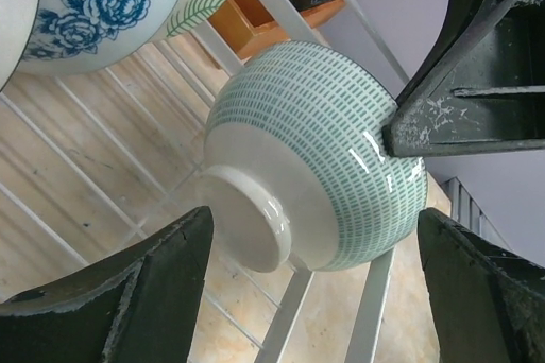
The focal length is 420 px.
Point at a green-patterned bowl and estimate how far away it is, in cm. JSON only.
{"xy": [299, 179], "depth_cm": 15.2}
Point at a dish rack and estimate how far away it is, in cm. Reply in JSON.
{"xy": [84, 163], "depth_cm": 22.6}
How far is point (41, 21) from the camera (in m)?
0.139
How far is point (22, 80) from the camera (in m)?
0.221
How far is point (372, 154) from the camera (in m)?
0.152
